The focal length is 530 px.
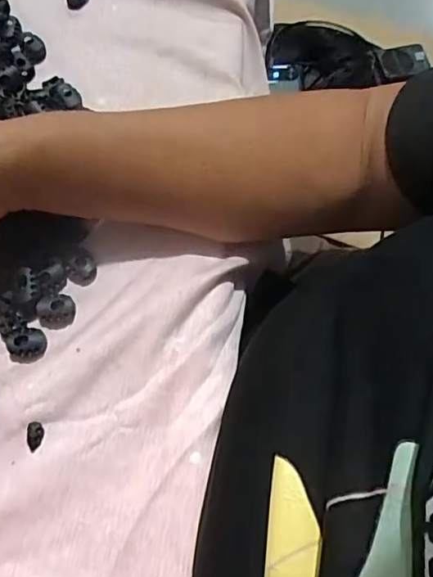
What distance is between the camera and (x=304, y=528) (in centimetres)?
22.9

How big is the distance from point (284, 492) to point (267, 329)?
0.105m

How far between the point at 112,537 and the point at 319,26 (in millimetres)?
653

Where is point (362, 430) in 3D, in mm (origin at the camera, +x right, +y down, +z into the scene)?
(82, 80, 316)

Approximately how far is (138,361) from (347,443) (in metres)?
0.128

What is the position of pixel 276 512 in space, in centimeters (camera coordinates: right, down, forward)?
(2.5, 9.3, 23.5)

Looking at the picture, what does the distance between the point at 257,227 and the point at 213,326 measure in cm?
6.6

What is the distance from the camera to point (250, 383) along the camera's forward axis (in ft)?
1.071

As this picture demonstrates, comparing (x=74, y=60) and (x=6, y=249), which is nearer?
(x=6, y=249)

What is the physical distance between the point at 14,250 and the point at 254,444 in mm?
189

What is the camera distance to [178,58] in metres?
0.381

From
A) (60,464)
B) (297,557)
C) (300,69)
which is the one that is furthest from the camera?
(300,69)

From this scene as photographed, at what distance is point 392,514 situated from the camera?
0.196m

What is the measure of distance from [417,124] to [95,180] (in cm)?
17.7

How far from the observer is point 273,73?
645 millimetres

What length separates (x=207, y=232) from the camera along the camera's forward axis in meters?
0.328

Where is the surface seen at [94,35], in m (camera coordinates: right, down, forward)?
(-0.094, -0.194, 0.387)

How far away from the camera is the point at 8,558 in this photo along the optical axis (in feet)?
0.925

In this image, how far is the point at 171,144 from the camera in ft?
0.940

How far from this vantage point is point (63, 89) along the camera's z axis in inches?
14.36

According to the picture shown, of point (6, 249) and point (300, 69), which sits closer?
point (6, 249)

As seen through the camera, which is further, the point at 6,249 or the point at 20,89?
the point at 20,89

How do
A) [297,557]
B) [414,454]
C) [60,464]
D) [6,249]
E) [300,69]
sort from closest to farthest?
[414,454] < [297,557] < [60,464] < [6,249] < [300,69]
